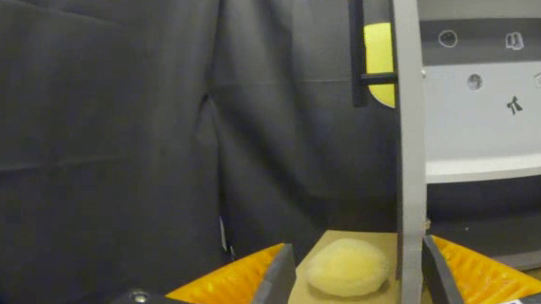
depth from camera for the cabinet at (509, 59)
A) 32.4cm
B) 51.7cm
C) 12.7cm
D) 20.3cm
B)
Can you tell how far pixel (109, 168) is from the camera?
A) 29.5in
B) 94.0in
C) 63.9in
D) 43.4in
A)
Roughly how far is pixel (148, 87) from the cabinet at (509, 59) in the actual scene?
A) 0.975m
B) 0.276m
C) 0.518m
A)
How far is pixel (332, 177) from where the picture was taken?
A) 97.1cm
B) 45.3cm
A)
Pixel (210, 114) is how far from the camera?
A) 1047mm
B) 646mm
A)
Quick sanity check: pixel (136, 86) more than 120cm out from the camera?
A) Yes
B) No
B)
